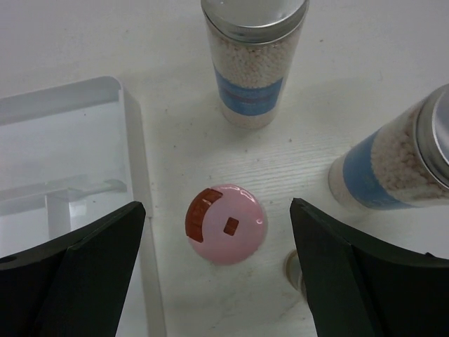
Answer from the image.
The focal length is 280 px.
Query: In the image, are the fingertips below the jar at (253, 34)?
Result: Yes.
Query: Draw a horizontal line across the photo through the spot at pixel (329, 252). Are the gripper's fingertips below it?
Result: No.
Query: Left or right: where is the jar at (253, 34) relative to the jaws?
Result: I'm going with right.
